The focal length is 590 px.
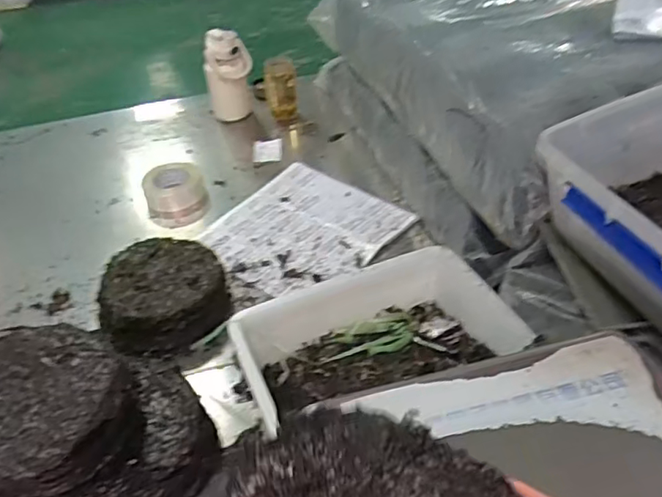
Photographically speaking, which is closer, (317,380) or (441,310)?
(317,380)

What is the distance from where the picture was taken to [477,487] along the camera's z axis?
12.90 inches

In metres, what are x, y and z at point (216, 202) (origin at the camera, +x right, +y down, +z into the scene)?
(-0.243, -0.097, 1.230)

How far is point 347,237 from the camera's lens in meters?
1.117

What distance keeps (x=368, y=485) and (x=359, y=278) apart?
0.570m

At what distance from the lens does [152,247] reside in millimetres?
1021

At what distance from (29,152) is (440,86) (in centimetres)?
101.3

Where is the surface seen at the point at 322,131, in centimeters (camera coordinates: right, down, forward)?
(-2.4, -32.1, 161.0)

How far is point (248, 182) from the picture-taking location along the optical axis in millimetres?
1298

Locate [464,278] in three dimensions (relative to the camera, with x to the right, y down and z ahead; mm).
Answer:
(197, 44, 882)

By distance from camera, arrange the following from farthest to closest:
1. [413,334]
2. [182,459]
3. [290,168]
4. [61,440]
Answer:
[290,168] → [413,334] → [182,459] → [61,440]

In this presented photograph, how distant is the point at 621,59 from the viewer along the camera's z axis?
3.053 ft

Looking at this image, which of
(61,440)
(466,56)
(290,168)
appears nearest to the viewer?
(61,440)

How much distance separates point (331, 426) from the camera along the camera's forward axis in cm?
35.2

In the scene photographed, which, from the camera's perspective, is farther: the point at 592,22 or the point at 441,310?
the point at 592,22

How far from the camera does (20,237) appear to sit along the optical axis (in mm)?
1150

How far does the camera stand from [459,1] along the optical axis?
3.923 feet

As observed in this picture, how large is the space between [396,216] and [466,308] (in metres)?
0.317

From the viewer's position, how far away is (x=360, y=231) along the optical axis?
3.696 ft

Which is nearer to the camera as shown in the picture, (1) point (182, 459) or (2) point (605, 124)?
(1) point (182, 459)

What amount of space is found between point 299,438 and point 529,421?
24.9 cm

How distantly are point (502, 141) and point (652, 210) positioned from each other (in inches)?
8.53

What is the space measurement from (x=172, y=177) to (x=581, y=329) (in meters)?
0.853
